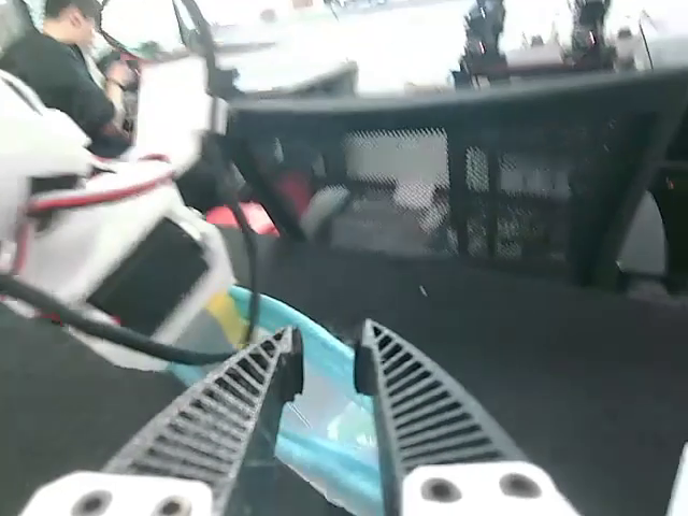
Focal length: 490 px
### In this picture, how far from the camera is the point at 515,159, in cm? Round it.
48

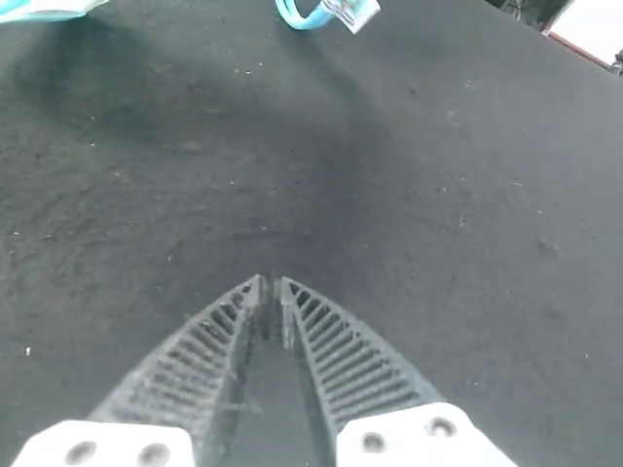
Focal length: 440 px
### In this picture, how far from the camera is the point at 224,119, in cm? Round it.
27

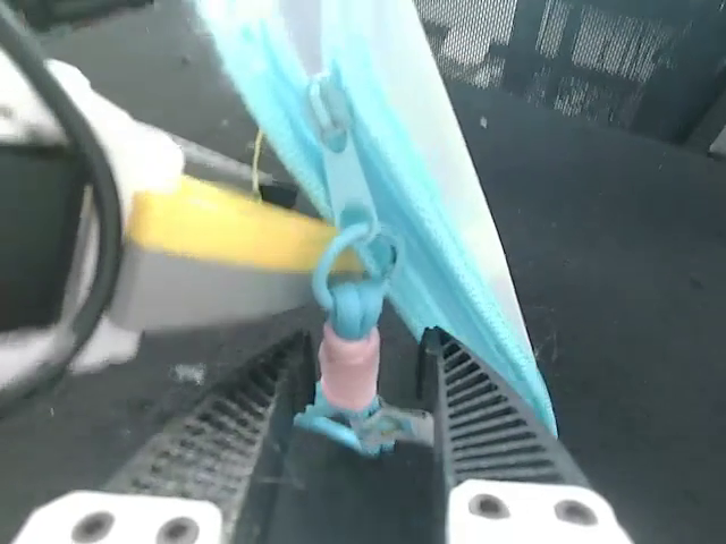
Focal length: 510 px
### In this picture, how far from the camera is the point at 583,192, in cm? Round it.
33

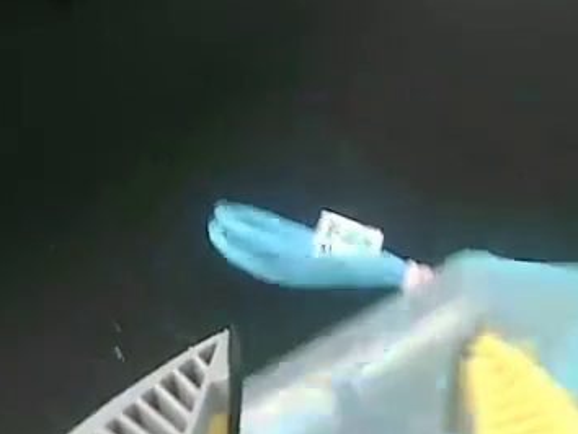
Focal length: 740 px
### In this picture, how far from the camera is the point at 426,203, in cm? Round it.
37

